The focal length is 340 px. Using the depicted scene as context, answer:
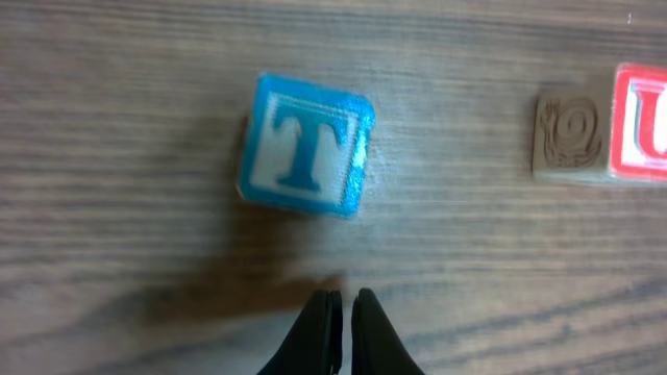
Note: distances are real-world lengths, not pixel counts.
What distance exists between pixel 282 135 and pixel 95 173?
6.7cm

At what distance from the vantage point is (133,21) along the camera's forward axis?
0.105m

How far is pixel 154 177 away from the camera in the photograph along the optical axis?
10.6 centimetres

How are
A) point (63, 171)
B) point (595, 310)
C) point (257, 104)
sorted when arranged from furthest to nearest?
1. point (595, 310)
2. point (63, 171)
3. point (257, 104)

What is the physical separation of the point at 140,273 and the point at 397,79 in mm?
105

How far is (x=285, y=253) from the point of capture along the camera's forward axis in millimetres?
111

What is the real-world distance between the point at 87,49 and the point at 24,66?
0.72 inches

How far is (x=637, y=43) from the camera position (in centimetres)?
12.5

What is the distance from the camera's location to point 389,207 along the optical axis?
11.5 centimetres

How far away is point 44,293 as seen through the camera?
0.336 ft

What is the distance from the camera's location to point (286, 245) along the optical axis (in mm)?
111

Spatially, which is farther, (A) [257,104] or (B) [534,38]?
(B) [534,38]

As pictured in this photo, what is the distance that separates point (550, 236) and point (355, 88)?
0.289 ft

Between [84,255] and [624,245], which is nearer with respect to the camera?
[84,255]

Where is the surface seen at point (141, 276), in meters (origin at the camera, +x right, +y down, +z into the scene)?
(-0.061, 0.028, 0.106)

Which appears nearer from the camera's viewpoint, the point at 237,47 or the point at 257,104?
the point at 257,104

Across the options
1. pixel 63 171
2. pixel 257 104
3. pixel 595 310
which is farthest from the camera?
pixel 595 310

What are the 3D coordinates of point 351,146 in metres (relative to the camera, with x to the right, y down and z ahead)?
(0.004, -0.010, 0.083)

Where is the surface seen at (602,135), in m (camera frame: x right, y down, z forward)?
(0.074, -0.014, 0.092)

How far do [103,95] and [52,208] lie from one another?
0.038m

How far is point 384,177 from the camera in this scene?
0.115 m

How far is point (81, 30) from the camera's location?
0.103m
